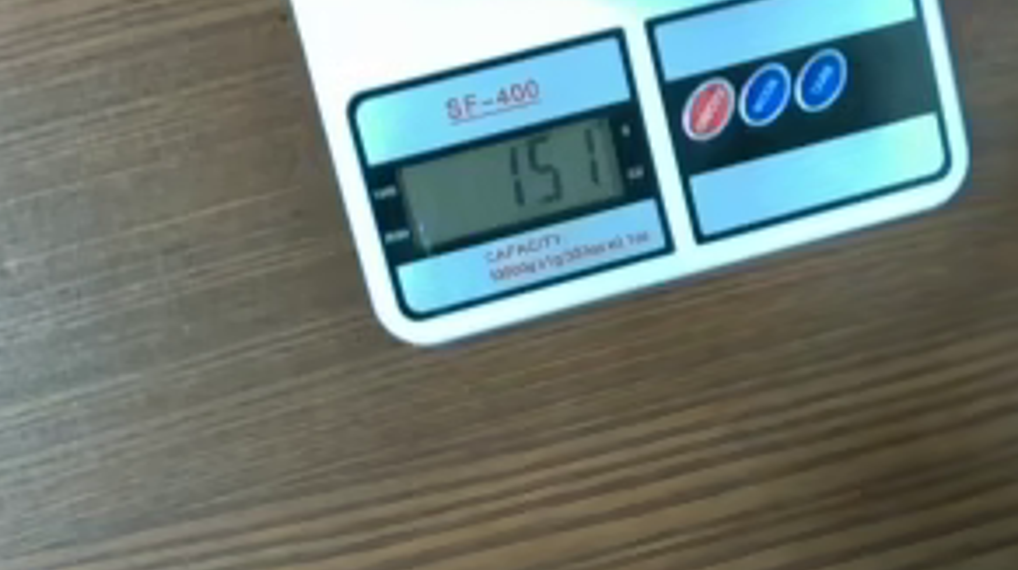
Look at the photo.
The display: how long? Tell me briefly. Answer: I'd put the display at 50 mm.
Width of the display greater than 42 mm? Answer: no
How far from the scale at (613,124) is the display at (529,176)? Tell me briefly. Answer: Looks like 24 mm.
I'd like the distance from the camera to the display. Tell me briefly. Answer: Its depth is about 271 mm.
